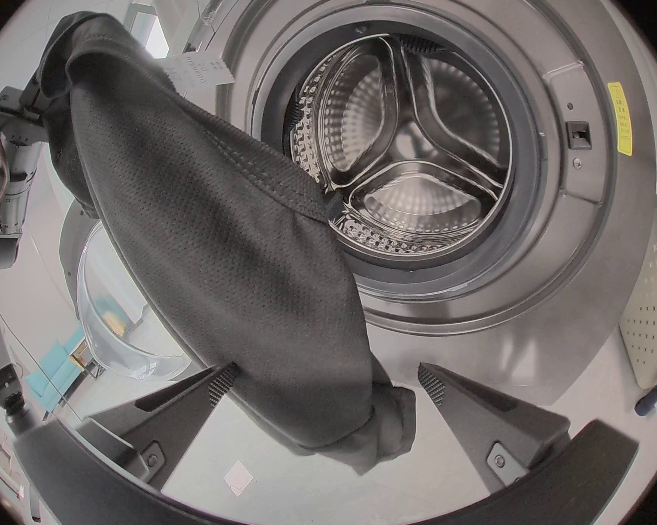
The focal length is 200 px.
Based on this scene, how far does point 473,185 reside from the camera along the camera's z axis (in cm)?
35.1

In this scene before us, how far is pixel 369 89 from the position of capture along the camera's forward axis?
1.151 feet

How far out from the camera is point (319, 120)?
0.443 meters

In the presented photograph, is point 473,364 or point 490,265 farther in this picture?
point 473,364

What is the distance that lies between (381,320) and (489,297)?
165mm

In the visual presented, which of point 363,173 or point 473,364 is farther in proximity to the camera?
point 363,173

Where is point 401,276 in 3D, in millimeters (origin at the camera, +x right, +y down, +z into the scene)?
(103, 20, 267)

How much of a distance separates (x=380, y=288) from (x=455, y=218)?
0.956ft

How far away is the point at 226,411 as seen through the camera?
1.685 ft

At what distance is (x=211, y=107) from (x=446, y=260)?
1.313 ft

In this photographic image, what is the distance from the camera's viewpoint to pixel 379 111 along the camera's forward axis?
0.364m

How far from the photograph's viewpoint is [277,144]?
0.252 metres

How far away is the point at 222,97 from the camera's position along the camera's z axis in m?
0.199

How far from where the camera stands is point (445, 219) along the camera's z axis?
0.415 metres

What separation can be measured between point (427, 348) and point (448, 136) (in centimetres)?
40.1

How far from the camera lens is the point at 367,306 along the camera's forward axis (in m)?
0.306

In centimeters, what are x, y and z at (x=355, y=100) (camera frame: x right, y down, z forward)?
(6.7, -38.2, 38.1)

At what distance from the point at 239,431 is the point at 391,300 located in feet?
1.964

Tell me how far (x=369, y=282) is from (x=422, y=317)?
9.0cm

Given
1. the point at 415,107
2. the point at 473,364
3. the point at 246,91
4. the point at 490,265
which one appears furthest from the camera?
the point at 415,107

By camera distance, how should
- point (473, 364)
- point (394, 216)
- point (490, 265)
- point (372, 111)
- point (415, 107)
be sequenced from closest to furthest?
point (490, 265)
point (473, 364)
point (415, 107)
point (372, 111)
point (394, 216)

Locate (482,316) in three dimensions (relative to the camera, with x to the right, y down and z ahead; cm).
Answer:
(18.6, 6.3, 19.6)

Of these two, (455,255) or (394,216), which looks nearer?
(455,255)
